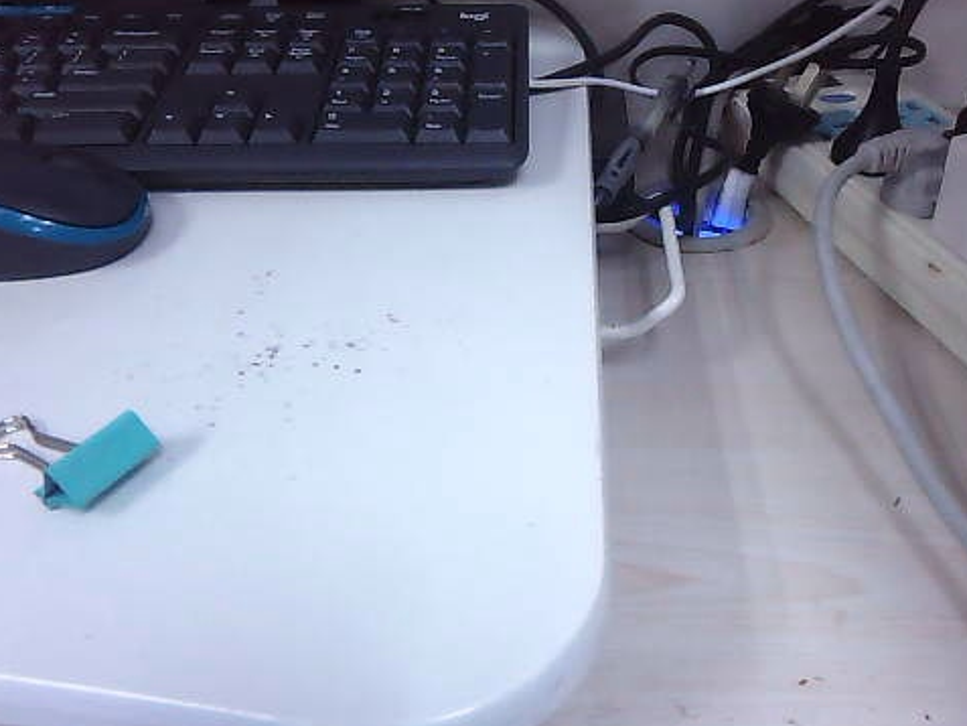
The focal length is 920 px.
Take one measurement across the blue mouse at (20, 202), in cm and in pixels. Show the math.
Actual span ≈ 4.7 cm
Opposite edges: (20, 144), (20, 278)
Span in the image = 278 - 144 = 134 px
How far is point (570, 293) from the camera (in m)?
0.301
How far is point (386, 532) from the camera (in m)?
0.216
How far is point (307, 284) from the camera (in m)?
0.304
